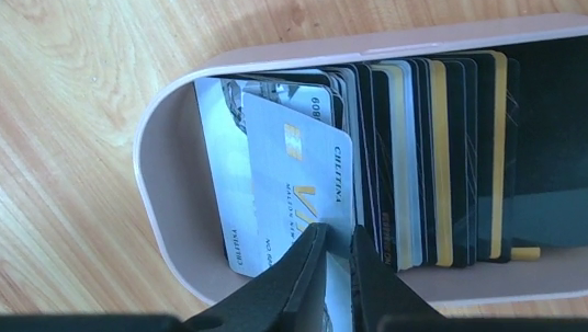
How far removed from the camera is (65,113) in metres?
0.214

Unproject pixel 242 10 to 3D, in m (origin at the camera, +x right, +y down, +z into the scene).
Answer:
(-0.019, -0.060, 0.185)

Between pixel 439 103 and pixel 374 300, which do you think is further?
pixel 439 103

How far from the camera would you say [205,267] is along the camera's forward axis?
0.644 ft

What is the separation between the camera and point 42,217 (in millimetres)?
239

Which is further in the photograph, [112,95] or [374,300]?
[112,95]

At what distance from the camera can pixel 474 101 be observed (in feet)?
0.523

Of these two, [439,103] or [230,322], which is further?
[439,103]

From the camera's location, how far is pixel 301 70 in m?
0.153

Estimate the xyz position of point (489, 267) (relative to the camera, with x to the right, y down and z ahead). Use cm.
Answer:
(8.2, 4.3, 18.7)

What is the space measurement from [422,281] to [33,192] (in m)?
0.181

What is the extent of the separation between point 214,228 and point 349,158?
90 millimetres

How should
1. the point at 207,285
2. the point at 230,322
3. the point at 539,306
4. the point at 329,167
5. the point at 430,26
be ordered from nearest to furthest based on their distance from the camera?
the point at 230,322
the point at 329,167
the point at 430,26
the point at 207,285
the point at 539,306

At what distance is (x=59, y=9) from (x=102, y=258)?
4.60 inches

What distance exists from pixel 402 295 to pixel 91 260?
0.659ft

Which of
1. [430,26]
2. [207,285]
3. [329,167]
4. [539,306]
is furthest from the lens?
[539,306]

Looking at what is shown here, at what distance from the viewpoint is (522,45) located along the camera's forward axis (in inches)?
5.90

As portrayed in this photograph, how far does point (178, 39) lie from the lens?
19.3 centimetres

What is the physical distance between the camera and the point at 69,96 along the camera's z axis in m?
0.211

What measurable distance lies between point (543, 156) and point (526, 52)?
4.0 centimetres

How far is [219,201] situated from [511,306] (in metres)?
0.153

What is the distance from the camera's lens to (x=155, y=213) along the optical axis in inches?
6.93

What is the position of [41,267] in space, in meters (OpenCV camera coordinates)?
(-0.125, 0.051, 0.252)
